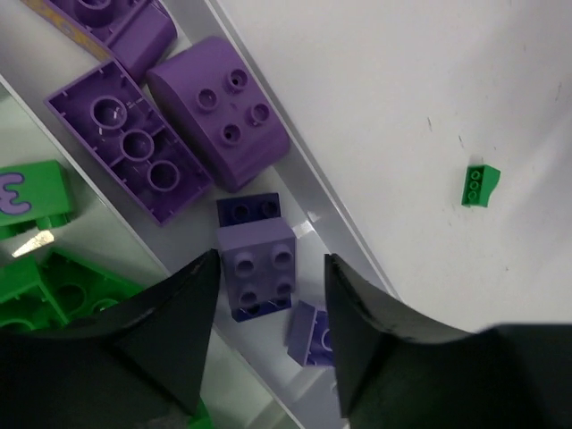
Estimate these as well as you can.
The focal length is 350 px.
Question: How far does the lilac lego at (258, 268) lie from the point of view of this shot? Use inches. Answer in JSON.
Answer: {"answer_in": 6}

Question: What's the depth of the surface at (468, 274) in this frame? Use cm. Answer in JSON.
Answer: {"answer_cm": 28}

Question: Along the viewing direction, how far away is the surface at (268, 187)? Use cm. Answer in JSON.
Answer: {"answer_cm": 19}

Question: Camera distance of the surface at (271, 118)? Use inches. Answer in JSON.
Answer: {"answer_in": 6}

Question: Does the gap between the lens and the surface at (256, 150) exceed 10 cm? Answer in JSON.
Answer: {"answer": true}

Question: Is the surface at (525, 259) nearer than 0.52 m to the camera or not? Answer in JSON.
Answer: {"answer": true}

